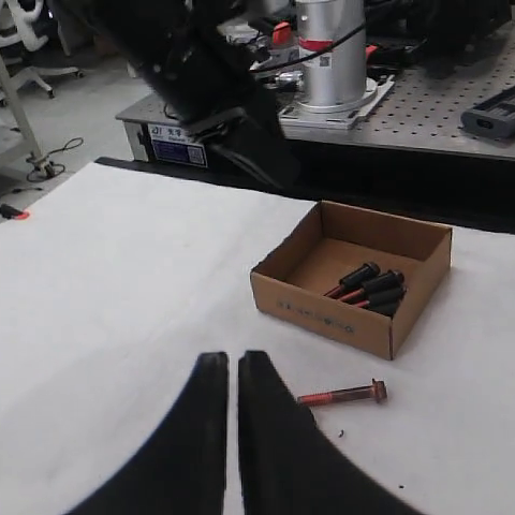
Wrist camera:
I need the copper bolt at the white cloth located at (34, 362). Do I move it left or right in the picture?
left
The white cloth located at (34, 362) stays where it is. Does the cardboard box located at (339, 236) need to be moved left or right to reach it?
left
Against the copper bolt, is the metal cylinder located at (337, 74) farther from or nearer to the camera? Reply farther or closer.
farther
Is the width of the cardboard box located at (339, 236) small enough for fingers that open to 9.9 inches? Write 1 for yes and 0 for no.
1
The metal cylinder remains still. In the picture, must the white cloth located at (34, 362) travel down or up to get to it?
up
Where is the white cloth located at (34, 362) relative to the metal cylinder in the image, left or right?
left
which way does the copper bolt move in the image to get to the cardboard box located at (339, 236), up or down?
up
